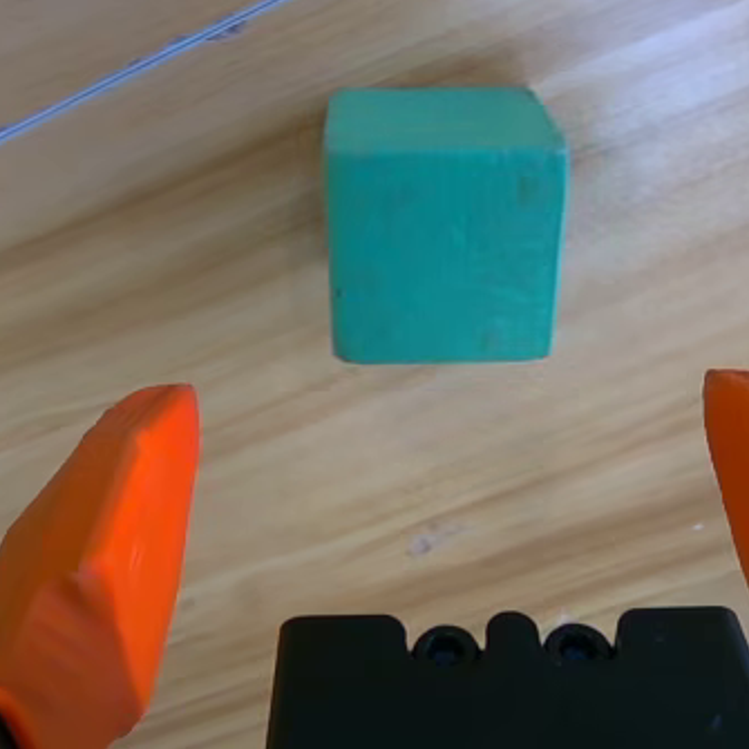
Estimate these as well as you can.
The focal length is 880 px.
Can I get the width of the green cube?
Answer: 0.039 m
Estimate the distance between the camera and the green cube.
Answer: 0.143 m
